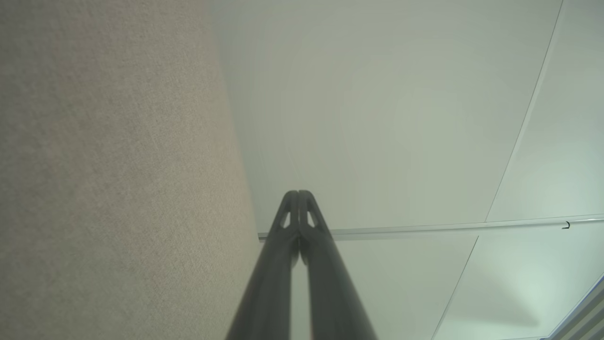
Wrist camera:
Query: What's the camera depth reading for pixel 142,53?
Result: roughly 18.5 cm
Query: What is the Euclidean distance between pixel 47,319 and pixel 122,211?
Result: roughly 7.1 cm
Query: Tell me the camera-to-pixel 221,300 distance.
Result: roughly 31.4 cm
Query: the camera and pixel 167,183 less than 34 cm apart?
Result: yes
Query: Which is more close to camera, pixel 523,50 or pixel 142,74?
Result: pixel 142,74
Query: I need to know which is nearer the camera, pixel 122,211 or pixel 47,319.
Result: pixel 47,319
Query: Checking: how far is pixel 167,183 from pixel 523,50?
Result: roughly 75.8 cm
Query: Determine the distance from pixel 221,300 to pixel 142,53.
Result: roughly 30.4 cm
